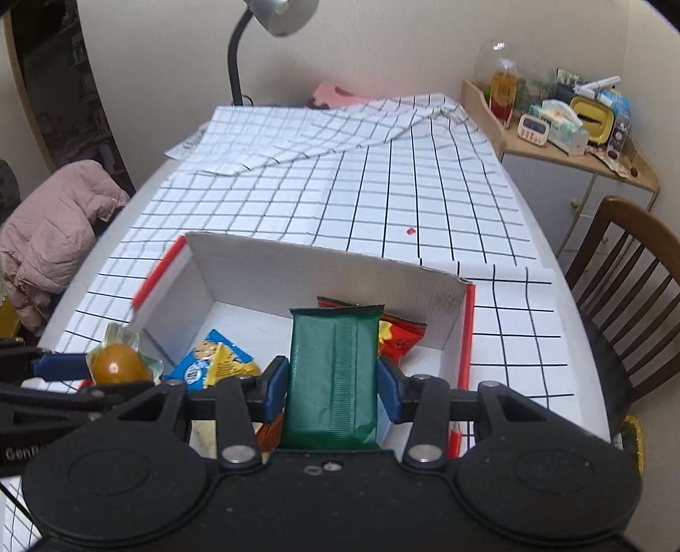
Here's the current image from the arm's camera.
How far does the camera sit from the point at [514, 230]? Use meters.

0.436 m

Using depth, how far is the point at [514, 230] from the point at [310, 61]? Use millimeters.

752 mm

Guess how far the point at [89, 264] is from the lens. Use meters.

0.449 m

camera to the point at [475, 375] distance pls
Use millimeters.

297 mm

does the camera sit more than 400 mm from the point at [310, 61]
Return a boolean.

True

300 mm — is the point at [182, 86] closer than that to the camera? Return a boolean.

False

